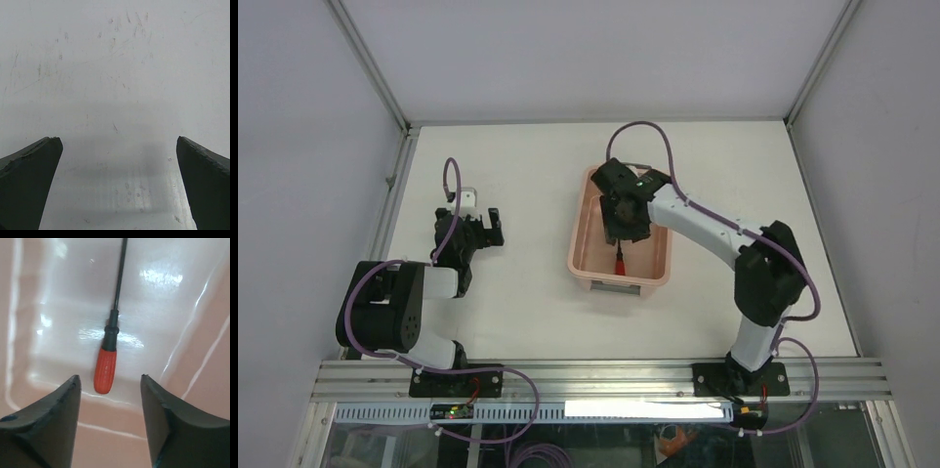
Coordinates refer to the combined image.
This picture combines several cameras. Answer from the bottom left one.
gap fingertips the screwdriver @ (106, 367): 9 cm.
